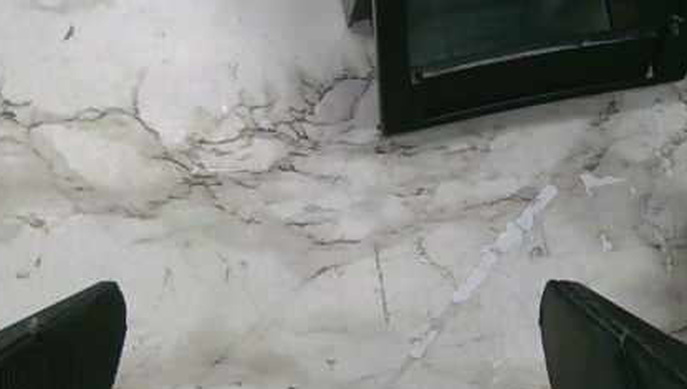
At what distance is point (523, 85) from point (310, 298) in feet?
0.379

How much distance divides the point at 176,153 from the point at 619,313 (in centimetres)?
20.3

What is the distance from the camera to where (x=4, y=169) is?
0.278 metres

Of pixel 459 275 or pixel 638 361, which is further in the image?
pixel 459 275

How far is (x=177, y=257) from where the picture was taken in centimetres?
28.1

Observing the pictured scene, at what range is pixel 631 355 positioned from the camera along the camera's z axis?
10.1 centimetres

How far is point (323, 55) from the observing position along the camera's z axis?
0.291m

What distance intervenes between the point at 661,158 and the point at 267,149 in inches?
6.49

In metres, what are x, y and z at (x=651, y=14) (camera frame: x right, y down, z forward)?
(0.116, -0.068, 0.266)

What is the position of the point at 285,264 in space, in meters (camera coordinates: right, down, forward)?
(-0.023, 0.027, 0.283)

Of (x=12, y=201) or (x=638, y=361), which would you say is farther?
(x=12, y=201)

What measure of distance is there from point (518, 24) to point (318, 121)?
9.2 centimetres

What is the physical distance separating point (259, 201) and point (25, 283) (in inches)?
3.68

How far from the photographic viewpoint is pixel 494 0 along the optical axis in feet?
0.967

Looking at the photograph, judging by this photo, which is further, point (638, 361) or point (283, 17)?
point (283, 17)

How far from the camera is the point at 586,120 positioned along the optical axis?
0.975ft

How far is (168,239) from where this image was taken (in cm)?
28.1

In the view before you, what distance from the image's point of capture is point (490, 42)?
0.961ft

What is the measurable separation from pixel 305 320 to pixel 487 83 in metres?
0.114

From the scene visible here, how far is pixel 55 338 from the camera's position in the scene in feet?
0.380

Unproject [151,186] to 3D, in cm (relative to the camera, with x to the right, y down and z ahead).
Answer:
(-7.4, -0.3, 28.2)
